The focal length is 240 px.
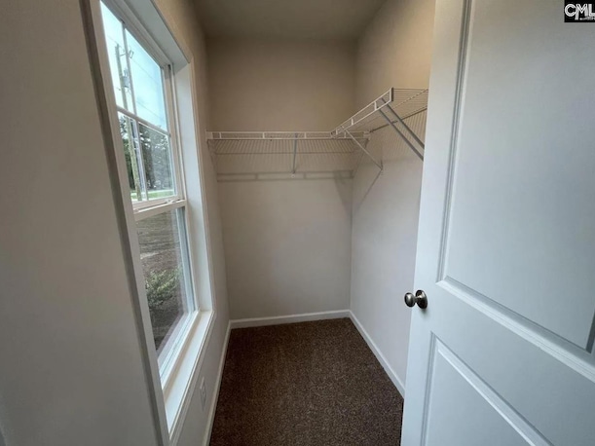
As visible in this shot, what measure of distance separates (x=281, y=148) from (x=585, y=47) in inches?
70.6

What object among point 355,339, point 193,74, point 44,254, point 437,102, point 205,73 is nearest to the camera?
point 44,254

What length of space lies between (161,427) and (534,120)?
127 cm

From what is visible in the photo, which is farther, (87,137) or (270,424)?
(270,424)

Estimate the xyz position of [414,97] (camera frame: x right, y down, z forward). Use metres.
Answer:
(0.56, -0.59, 1.17)

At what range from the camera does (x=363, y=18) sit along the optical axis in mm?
1737

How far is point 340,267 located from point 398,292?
83cm

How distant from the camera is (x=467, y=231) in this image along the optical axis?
0.71 metres

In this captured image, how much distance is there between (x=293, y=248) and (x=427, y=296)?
1.48 metres

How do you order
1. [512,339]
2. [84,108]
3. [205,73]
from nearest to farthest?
[84,108] → [512,339] → [205,73]

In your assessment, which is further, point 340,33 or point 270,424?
point 340,33

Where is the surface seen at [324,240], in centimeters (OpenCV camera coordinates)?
(26, 16, 231)

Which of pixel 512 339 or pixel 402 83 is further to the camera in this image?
pixel 402 83

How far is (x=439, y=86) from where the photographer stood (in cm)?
79

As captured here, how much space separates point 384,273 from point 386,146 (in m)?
0.88

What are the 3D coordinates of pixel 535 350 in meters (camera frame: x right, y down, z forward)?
(0.52, 0.28, 0.54)

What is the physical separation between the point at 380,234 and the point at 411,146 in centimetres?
72

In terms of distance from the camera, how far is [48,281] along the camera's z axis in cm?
39

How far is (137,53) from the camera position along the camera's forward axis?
1.04m

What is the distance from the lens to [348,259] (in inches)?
94.0

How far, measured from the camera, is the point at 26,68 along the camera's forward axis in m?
0.38

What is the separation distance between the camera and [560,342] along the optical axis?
1.67 feet

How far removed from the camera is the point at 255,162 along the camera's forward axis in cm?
207
